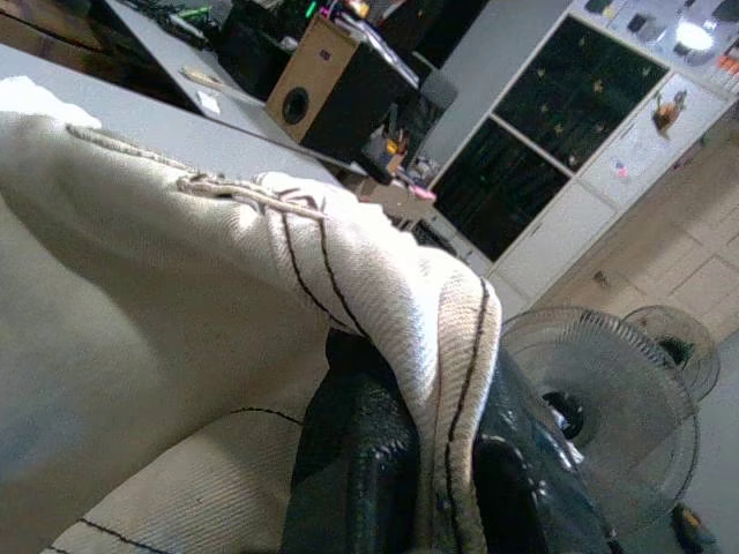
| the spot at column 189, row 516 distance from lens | 0.08 m |
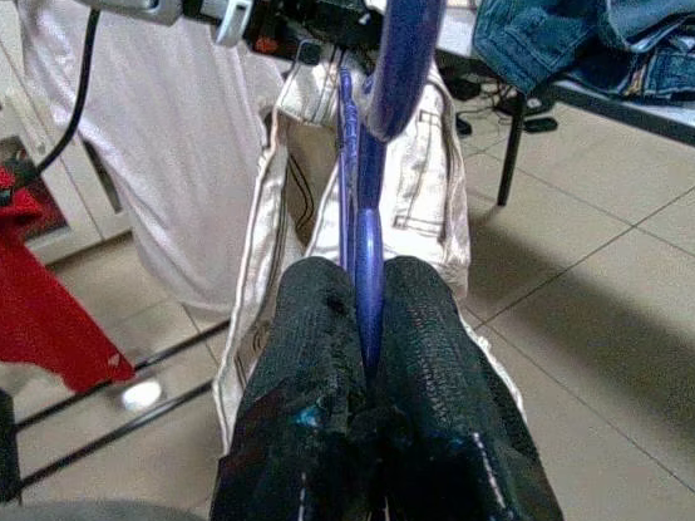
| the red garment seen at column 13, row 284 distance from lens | 0.79 m |
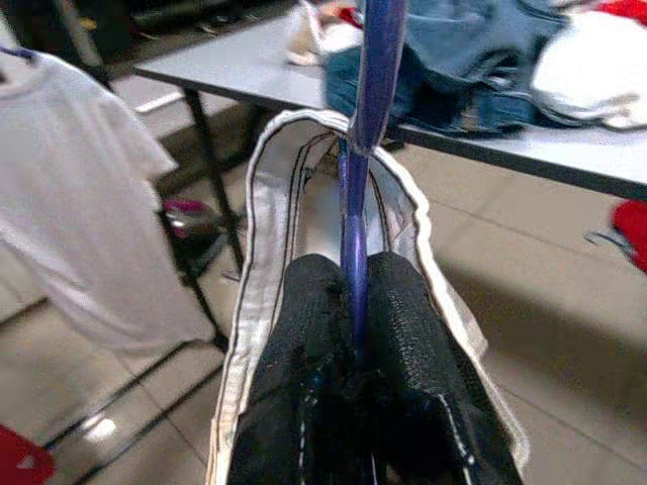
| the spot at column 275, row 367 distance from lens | 0.06 m |
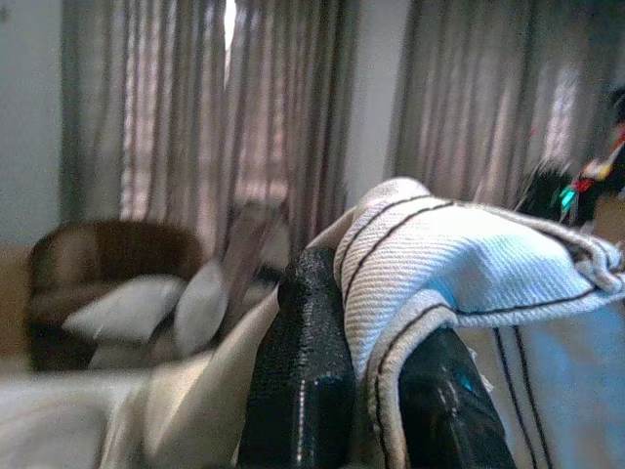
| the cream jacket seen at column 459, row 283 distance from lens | 0.07 m |
